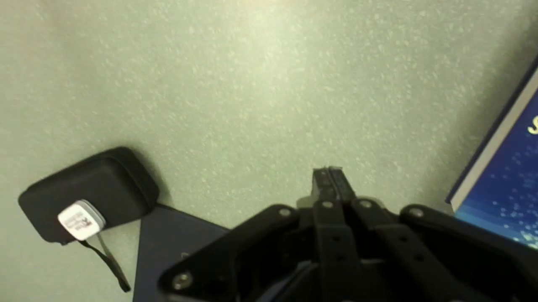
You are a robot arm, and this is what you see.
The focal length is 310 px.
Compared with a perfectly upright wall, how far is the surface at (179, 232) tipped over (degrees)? 84 deg
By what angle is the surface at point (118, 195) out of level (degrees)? 9 deg
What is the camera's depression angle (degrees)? 62 deg
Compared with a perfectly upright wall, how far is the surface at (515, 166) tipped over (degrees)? 89 deg
